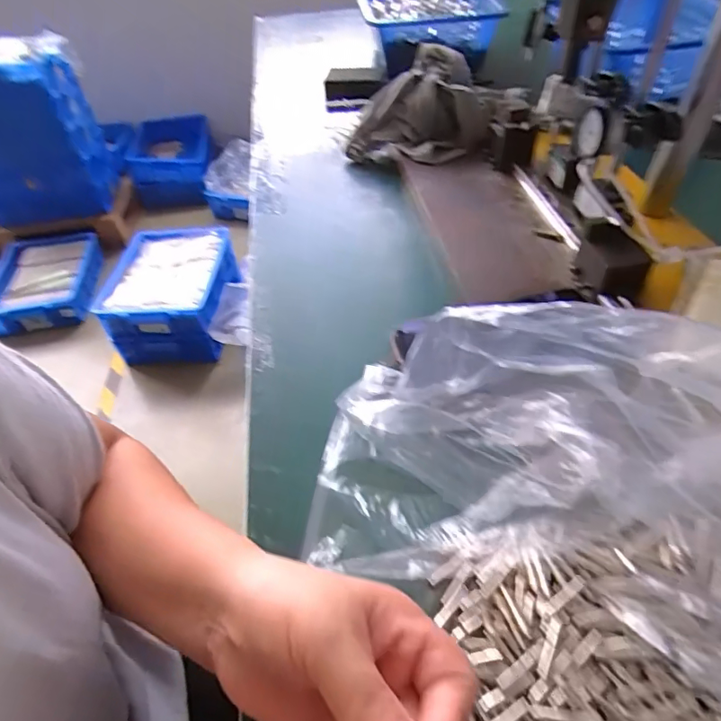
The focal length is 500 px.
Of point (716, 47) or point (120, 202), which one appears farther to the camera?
point (120, 202)

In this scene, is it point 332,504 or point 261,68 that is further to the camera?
point 261,68

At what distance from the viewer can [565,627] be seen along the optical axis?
0.258 metres

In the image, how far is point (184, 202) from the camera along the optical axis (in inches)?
87.45

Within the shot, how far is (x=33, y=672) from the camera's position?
0.210 metres

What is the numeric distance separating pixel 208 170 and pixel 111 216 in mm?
463

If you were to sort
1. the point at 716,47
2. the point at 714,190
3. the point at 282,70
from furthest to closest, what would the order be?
the point at 282,70 > the point at 714,190 > the point at 716,47

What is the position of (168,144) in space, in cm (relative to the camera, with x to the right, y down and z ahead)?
(-93.3, -105.1, 244.0)

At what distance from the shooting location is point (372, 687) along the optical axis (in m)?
0.195

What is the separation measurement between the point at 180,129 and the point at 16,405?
8.206 feet

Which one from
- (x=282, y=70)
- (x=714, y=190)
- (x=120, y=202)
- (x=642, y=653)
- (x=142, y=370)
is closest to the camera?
(x=642, y=653)

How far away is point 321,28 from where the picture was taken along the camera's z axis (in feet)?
3.809

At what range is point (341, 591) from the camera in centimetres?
23.1

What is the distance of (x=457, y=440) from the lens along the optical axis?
0.345m

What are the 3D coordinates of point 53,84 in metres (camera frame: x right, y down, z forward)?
(-1.100, -0.988, 1.799)

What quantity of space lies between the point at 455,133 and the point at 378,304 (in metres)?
0.287

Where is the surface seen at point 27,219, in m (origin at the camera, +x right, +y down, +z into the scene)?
(-1.271, -0.537, 1.914)

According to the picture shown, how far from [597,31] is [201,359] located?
1.284 metres

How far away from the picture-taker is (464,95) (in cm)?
63.6

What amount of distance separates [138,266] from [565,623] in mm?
1608

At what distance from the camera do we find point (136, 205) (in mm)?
2256

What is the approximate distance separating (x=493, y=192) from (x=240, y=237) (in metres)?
1.534

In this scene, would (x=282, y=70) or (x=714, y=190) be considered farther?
(x=282, y=70)
